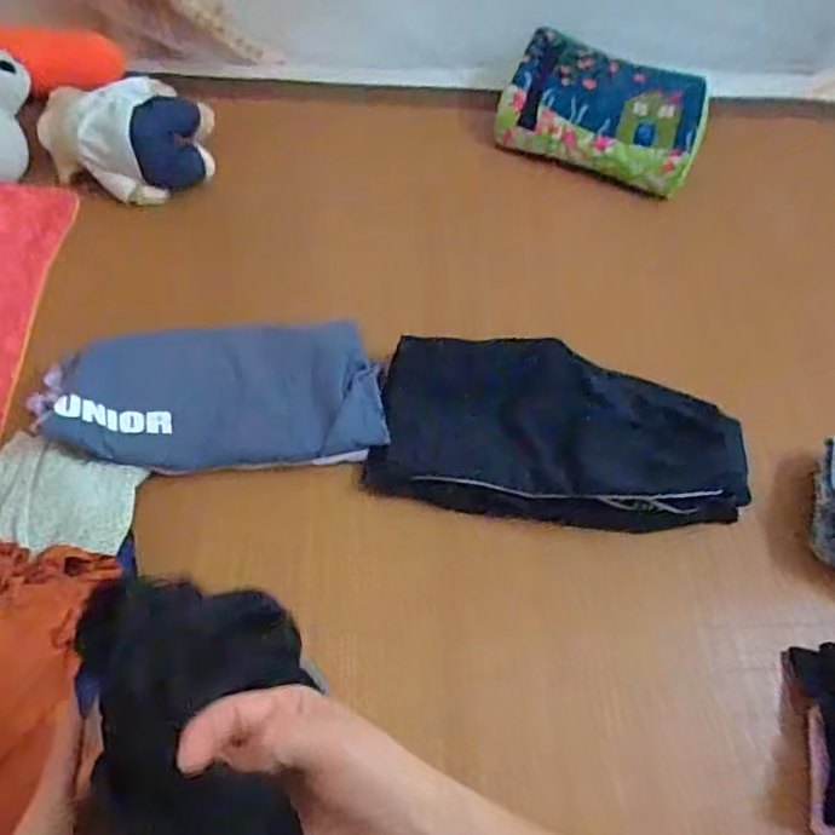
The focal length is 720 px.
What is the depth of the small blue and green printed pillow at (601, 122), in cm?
127.5
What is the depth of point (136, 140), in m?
1.079
